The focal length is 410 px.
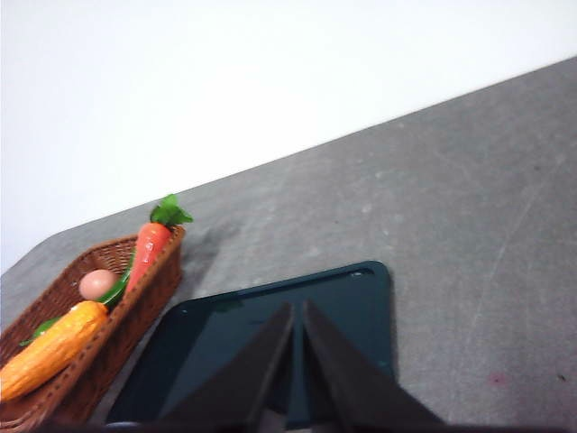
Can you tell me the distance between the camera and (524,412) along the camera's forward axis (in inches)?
9.56

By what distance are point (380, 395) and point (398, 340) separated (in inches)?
10.55

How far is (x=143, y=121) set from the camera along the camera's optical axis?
78.7cm

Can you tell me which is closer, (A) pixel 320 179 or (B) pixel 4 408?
(B) pixel 4 408

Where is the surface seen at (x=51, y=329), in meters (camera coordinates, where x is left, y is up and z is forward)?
(0.267, -0.125, 0.447)

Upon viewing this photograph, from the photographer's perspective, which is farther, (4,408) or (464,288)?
(4,408)

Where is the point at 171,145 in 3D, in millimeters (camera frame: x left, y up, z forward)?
(245, 138, 806)

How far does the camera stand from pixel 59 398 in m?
0.342

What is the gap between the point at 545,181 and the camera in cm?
40.6

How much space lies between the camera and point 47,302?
52.3cm

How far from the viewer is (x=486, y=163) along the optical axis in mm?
475

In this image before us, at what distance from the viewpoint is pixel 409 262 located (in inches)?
15.38

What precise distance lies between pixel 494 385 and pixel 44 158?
0.930 meters

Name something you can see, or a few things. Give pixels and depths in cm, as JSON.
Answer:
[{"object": "flat black tray", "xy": [233, 336], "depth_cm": 40.6}]

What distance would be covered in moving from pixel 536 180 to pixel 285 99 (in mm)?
439

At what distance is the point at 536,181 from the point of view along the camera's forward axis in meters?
0.411

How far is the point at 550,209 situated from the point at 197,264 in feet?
1.370

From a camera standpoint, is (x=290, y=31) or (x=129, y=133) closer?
(x=290, y=31)
